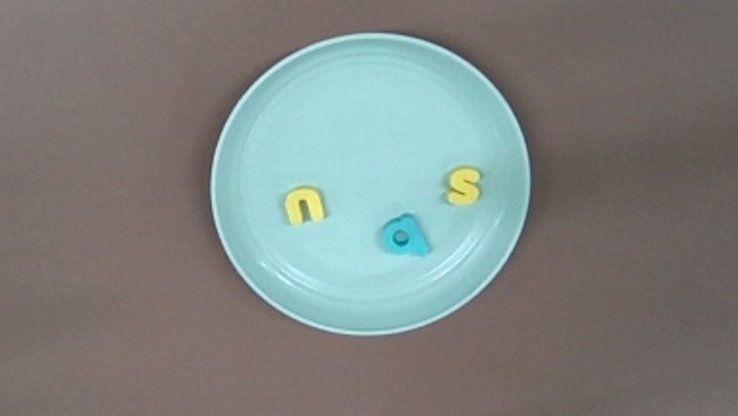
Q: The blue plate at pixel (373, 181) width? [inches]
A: ~7.8 inches.
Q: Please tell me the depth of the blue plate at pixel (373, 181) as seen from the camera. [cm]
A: ~48.9 centimetres.
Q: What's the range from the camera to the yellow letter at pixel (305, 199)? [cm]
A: ~49.0 centimetres.
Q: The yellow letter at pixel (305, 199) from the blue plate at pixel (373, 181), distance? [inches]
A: ~1.8 inches.
